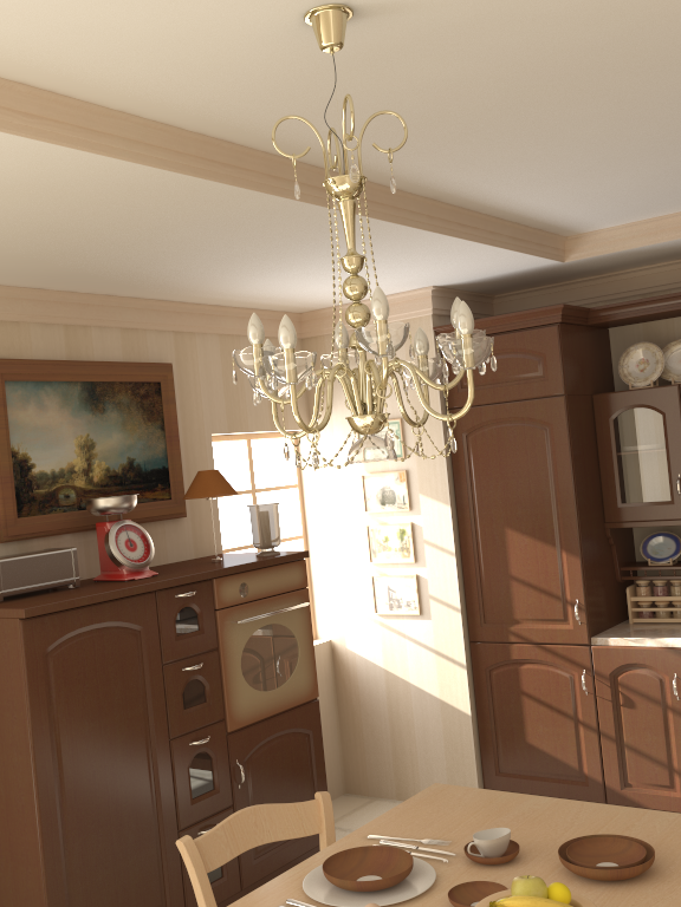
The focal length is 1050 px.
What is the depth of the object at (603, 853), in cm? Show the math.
Edges: (560, 852), (647, 852)
Real size ≈ 19.0 cm
Size in pixels = 647 − 560 = 87 px
Distance from the camera = focal length × real size ÷ size in pixels = 1050 × 19.0 ÷ 87 = 229.3 cm
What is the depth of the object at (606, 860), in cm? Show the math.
Edges: (559, 856), (654, 856)
Real size ≈ 20.8 cm
Size in pixels = 654 − 559 = 95 px
Distance from the camera = focal length × real size ÷ size in pixels = 1050 × 20.8 ÷ 95 = 229.9 cm
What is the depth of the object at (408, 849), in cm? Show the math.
Edges: (372, 844), (448, 861)
Real size ≈ 18.5 cm
Size in pixels = √((448 − 372)² + (861 − 844)²) = 78 px
Distance from the camera = focal length × real size ÷ size in pixels = 1050 × 18.5 ÷ 78 = 249.0 cm
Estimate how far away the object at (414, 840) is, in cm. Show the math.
Edges: (366, 836), (449, 843)
Real size ≈ 20.4 cm
Size in pixels = √((449 − 366)² + (843 − 836)²) = 83 px
Distance from the camera = focal length × real size ÷ size in pixels = 1050 × 20.4 ÷ 83 = 258.1 cm
